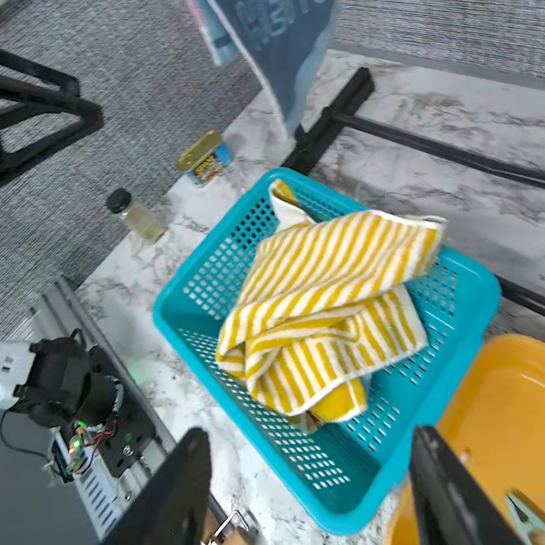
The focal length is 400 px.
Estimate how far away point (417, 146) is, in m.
0.642
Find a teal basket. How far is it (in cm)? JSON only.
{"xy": [339, 467], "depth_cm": 41.4}
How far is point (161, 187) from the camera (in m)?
0.879
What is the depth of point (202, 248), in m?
0.544
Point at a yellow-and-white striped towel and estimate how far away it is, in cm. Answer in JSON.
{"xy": [323, 320], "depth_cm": 45.4}
